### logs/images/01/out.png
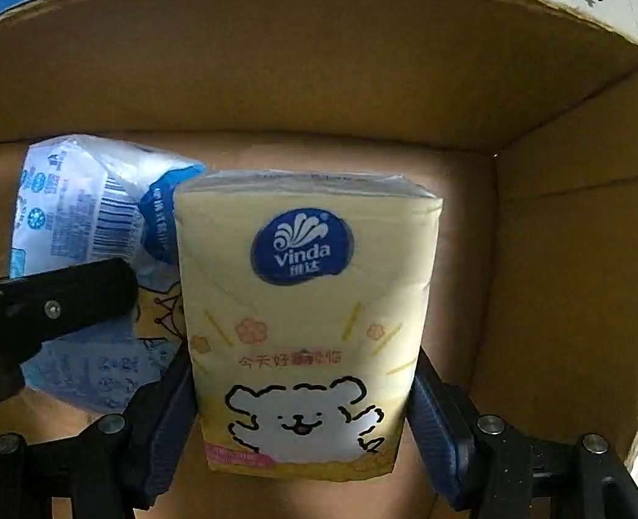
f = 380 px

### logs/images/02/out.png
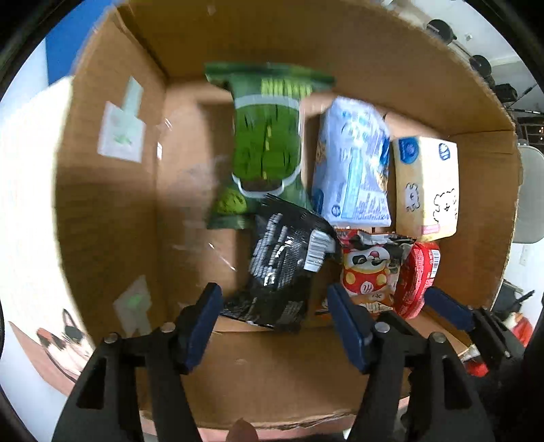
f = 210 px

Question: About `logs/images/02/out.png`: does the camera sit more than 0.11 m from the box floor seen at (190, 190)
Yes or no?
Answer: yes

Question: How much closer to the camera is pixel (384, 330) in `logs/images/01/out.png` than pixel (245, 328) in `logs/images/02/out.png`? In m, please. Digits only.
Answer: 0.117

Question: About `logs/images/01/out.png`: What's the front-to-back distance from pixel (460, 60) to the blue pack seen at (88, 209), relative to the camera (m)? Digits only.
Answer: 0.021

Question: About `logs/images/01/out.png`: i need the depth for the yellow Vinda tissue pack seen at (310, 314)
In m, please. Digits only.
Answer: 0.085

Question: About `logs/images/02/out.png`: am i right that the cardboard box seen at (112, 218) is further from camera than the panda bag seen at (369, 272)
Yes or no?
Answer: no

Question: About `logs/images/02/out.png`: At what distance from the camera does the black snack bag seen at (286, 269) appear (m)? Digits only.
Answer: 0.157

